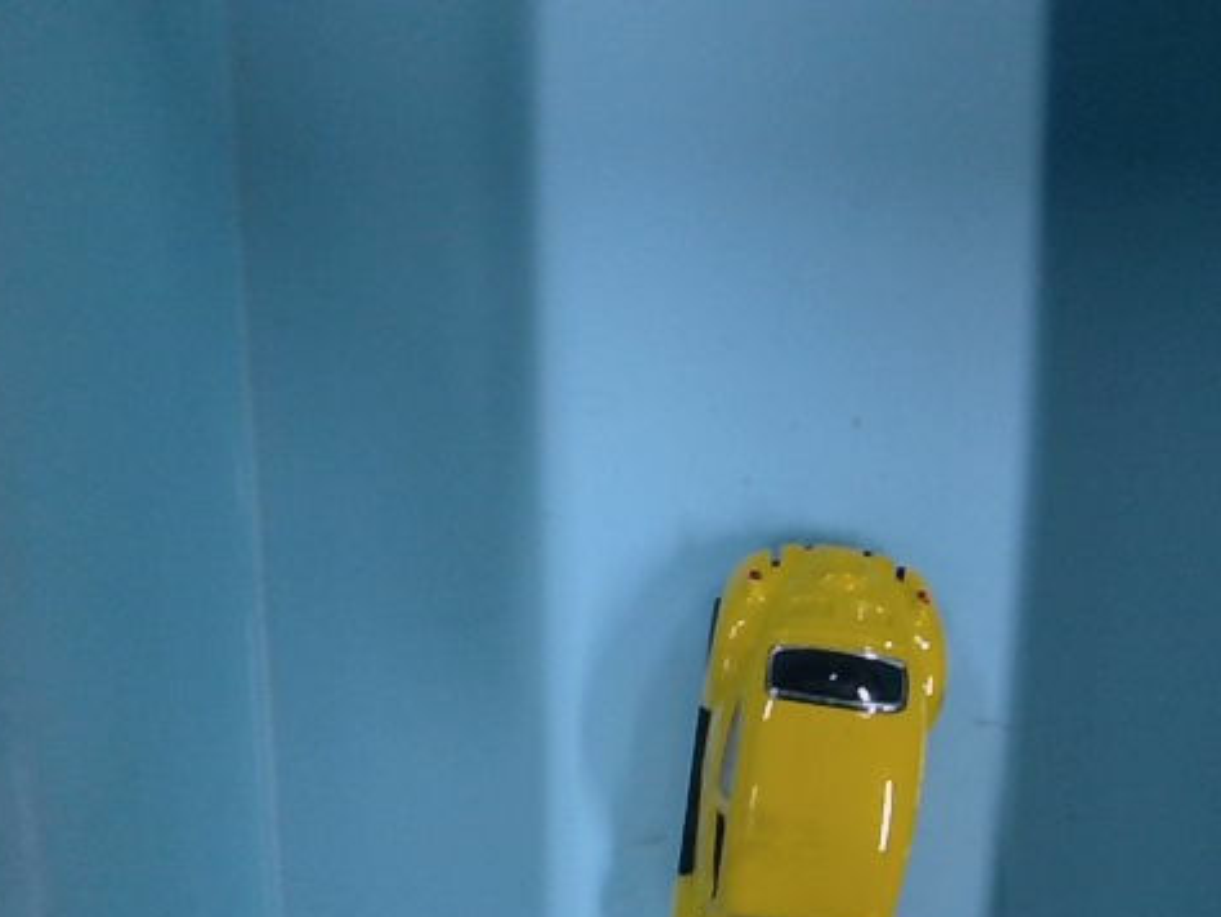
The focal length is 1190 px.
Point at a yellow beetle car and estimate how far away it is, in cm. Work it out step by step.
Pixel: (828, 637)
Edges: (692, 776), (916, 809)
Span in pixels = sqrt((916 - 692)^2 + (809 - 776)^2) = 226 px
Real span: about 4.5 cm
Distance = focal length * real span / span in pixels = 1190 * 4.5 / 226 = 23.7 cm
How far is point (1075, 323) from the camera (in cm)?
24.1
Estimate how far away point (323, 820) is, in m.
0.26
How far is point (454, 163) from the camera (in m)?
0.23
